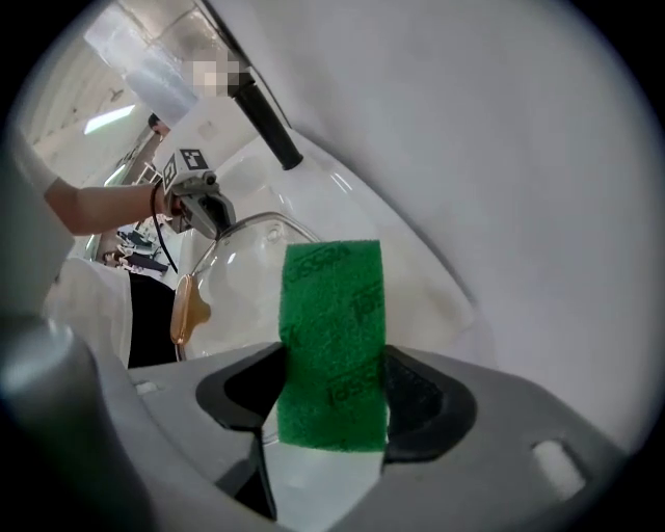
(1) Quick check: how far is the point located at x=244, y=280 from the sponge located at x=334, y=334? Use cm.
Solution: around 17.4 centimetres
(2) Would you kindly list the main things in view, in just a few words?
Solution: Green sponge, gripper jaws, clear glass item, white basin, black tube, person's arm
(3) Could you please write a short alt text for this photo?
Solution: A gripper holds a green scouring sponge over a white basin with a clear glass item in it.
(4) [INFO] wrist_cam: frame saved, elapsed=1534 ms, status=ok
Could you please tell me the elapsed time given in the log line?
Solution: The elapsed time in the log line is 1534 ms.
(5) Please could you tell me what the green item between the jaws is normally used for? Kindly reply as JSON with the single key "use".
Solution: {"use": "scrubbing and cleaning dishes or surfaces"}
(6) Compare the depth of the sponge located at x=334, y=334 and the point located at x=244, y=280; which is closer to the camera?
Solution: the sponge
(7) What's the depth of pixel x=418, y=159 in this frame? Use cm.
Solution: around 8.6 centimetres
